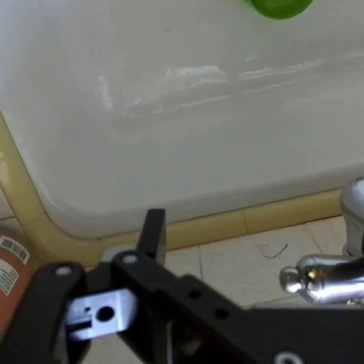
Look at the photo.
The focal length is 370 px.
spatial distance the handle at pixel [340, 280] to the surface at [226, 248]:
20.3 cm
spatial distance the surface at [313, 27] to the surface at [57, 344]:
46.2 cm
spatial distance the surface at [69, 45] to the surface at [55, 150]:
13.6 cm
spatial distance the surface at [337, 180] to the surface at [213, 60]:
20.7 cm
camera depth of the surface at [226, 248]:
35.9 cm
depth of the handle at pixel [340, 280]:
15.9 cm
